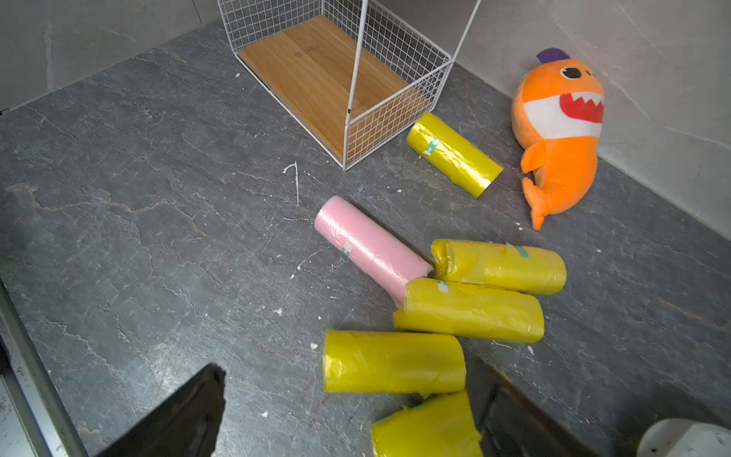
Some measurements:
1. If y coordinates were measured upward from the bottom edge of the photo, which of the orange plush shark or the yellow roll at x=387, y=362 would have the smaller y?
The yellow roll
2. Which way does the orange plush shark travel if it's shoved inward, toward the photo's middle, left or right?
Left
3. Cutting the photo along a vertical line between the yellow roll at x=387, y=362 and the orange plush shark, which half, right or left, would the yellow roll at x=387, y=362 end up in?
Left
